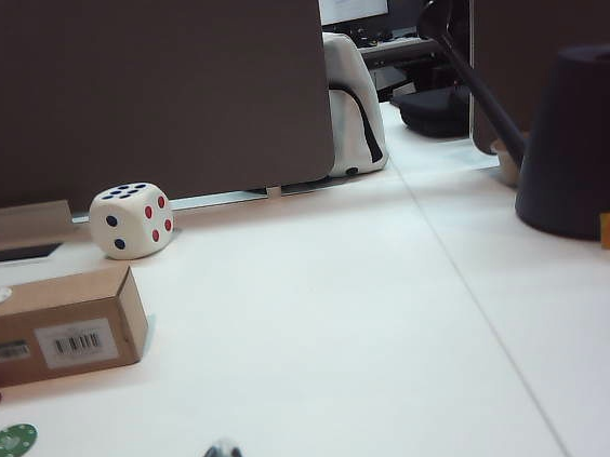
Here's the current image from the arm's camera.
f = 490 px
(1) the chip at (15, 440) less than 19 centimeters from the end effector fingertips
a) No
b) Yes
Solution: a)
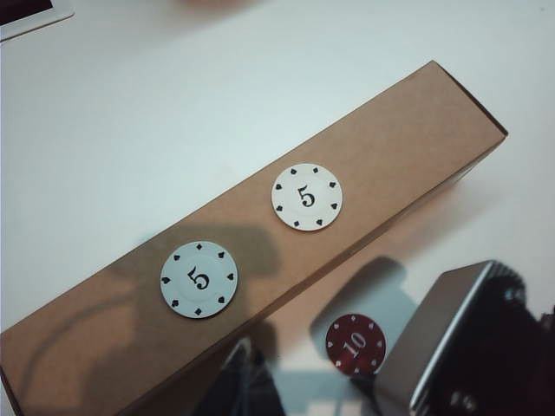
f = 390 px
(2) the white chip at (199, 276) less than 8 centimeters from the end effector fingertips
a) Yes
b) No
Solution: b)
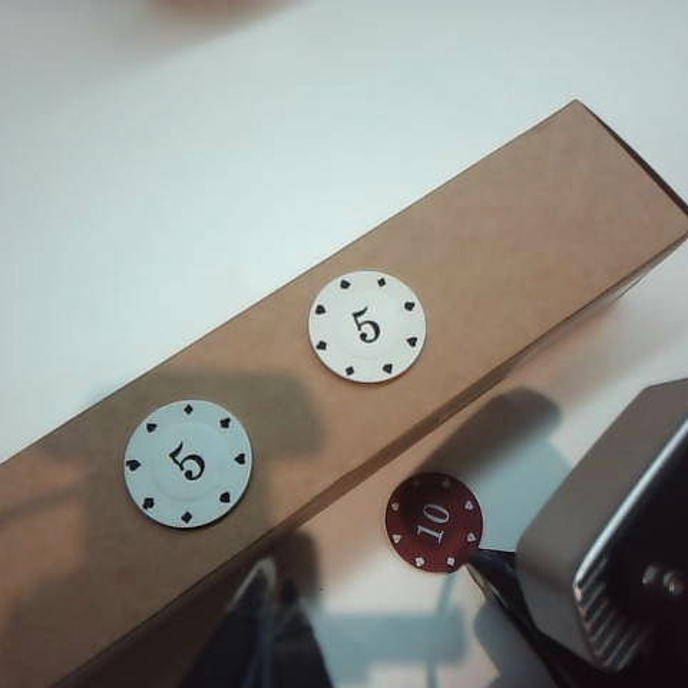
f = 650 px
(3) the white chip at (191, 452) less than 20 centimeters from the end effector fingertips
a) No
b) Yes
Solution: b)
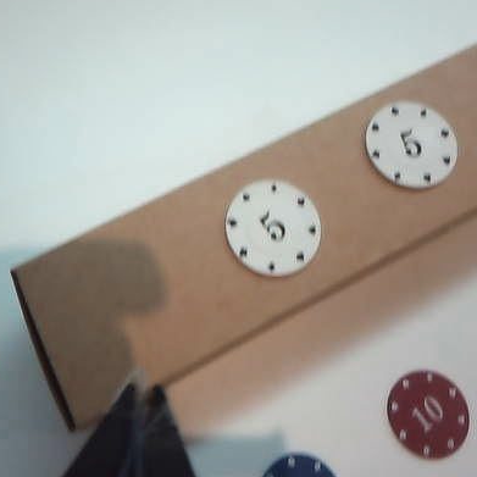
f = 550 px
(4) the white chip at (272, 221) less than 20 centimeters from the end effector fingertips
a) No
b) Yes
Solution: b)
